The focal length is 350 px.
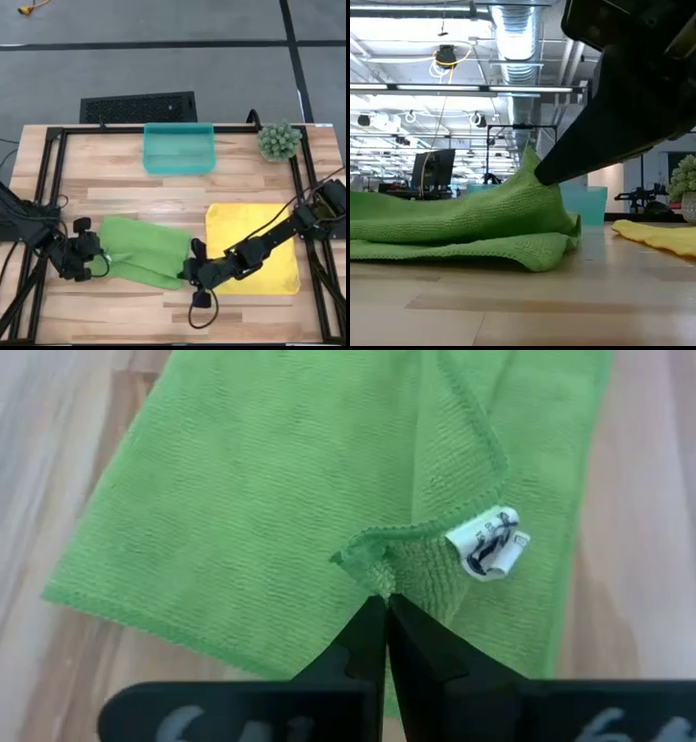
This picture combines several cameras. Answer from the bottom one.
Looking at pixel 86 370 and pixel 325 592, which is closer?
pixel 325 592

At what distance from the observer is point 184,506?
0.476 feet

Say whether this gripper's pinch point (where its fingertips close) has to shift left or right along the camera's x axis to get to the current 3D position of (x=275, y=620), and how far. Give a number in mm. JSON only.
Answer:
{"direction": "left", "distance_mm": 39}

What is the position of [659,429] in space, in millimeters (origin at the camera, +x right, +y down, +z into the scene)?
(137, -53, 154)

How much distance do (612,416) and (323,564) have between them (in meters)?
0.15

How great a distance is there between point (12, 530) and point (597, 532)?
0.808 ft

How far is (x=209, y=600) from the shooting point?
0.13 metres

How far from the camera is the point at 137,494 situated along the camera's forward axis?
14.7cm

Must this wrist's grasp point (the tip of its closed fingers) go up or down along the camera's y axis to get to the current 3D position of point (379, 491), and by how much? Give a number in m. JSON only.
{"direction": "up", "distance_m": 0.043}

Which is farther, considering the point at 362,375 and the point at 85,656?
the point at 362,375

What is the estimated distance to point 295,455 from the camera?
15.0 centimetres

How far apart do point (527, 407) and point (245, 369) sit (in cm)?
13.0

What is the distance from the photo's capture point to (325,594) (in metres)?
0.13

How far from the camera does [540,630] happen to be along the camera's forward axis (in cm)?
13.1

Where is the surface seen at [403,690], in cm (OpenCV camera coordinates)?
(1.3, 3.3, 8.3)

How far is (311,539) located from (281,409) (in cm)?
6.3

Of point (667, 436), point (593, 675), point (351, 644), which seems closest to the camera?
point (351, 644)

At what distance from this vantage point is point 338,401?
0.16m

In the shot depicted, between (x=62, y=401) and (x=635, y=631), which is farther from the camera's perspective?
(x=62, y=401)

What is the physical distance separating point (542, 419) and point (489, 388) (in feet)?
0.09

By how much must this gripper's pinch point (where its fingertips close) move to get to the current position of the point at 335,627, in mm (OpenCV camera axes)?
(-16, 9, 20)

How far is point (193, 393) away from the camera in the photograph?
160 mm

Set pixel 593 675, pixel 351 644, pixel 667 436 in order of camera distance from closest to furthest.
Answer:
pixel 351 644 → pixel 593 675 → pixel 667 436

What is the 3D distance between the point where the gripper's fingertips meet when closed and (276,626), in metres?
0.04

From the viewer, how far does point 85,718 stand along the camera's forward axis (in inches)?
5.07

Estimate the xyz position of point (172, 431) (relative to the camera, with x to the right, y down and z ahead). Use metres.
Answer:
(-0.079, -0.052, 0.155)

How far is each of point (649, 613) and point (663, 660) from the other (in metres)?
0.02
